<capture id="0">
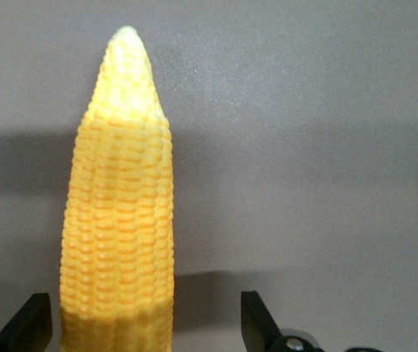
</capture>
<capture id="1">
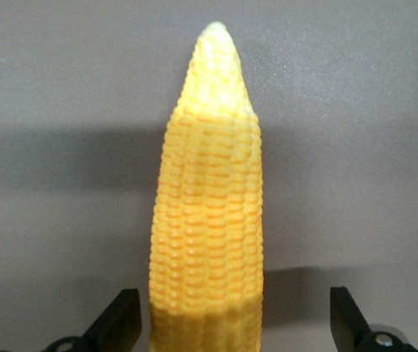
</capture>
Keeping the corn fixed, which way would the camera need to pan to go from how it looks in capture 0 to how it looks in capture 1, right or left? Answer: Left.
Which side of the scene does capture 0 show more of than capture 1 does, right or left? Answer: Right.
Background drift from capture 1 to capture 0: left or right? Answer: Left.
